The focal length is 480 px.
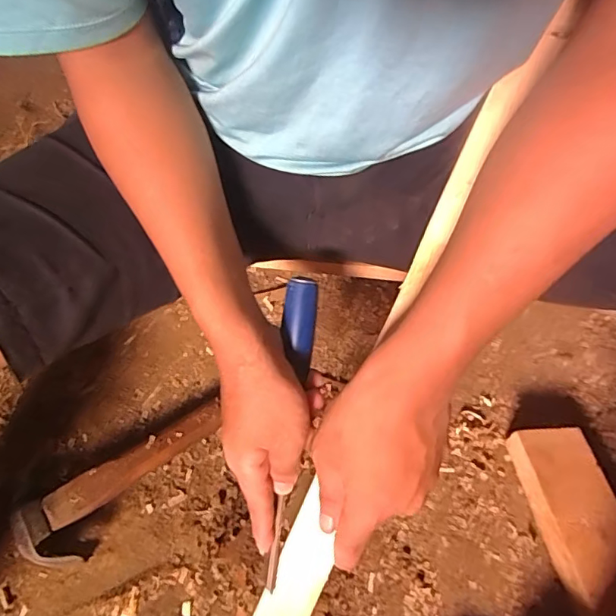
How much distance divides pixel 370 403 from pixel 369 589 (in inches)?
8.74

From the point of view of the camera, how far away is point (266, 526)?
0.36 meters

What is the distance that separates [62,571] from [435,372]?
0.35m

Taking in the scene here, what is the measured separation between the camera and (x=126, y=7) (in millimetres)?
241

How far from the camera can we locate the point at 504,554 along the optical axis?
18.81 inches

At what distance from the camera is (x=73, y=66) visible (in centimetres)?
26.3

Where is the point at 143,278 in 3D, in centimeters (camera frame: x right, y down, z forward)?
(-12.7, -2.4, 34.4)

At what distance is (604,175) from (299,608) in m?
0.34

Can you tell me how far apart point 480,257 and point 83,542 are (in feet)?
1.27

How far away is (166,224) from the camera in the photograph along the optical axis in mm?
294

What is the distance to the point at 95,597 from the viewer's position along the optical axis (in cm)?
40.3

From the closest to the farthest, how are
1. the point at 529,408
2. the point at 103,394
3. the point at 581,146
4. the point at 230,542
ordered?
the point at 581,146, the point at 230,542, the point at 103,394, the point at 529,408

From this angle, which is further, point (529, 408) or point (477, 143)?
point (529, 408)

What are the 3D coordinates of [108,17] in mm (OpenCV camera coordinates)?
(-115, -167, 238)

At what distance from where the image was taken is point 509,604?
46.1cm

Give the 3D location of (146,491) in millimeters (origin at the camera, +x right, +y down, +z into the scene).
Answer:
(-156, 166, 449)

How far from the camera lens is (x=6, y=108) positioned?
70.9 centimetres

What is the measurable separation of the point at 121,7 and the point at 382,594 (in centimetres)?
48.1

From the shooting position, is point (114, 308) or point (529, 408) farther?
point (529, 408)

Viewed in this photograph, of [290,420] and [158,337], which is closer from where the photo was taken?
[290,420]

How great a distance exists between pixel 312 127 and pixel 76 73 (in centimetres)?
15.6

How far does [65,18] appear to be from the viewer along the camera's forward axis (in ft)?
0.74

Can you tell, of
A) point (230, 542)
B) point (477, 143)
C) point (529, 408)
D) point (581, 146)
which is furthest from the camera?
point (529, 408)
